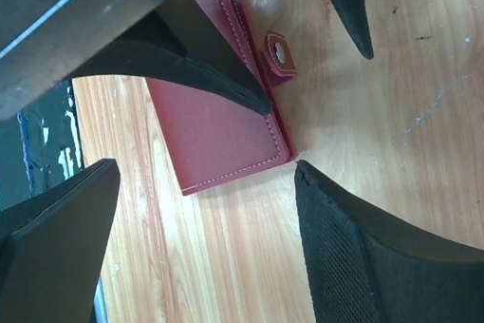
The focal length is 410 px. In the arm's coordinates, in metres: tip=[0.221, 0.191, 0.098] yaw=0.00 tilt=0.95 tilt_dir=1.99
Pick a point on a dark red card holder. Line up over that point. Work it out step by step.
Dark red card holder: at (229, 142)
Spot straight below the gripper: (272, 151)
Gap right in the image: about -0.025 m
Gap up in the image: about 0.003 m
Image right, in the arm's axes = (cos(yaw), sin(yaw)) = (cos(0.00), sin(0.00)) = (1.000, 0.000)
Image up, in the arm's axes = (-sin(yaw), cos(yaw)) = (0.000, 1.000)
Move = gap right * image right + gap up * image up = -0.025 * (1.000, 0.000) + 0.003 * (0.000, 1.000) = (-0.025, 0.003) m
New position = tip + move = (0.221, 0.191) + (-0.025, 0.003) = (0.196, 0.194) m
Length of the move = sqrt((-0.025)^2 + 0.003^2) = 0.025 m
Already lined up (within 0.02 m)? 0.025 >= 0.02, so no
